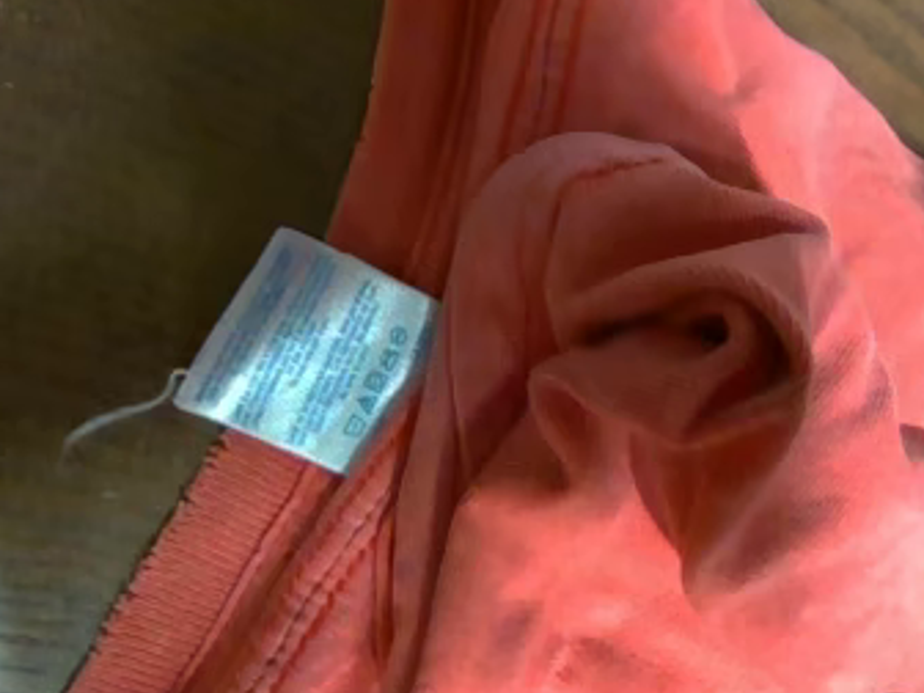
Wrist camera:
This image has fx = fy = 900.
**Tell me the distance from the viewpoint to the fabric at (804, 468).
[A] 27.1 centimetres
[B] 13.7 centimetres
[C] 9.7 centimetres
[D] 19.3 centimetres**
B

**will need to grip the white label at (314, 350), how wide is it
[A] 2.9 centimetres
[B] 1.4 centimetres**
A

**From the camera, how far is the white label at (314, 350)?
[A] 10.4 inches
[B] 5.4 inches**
B

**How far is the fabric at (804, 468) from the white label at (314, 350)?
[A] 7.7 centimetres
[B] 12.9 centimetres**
A

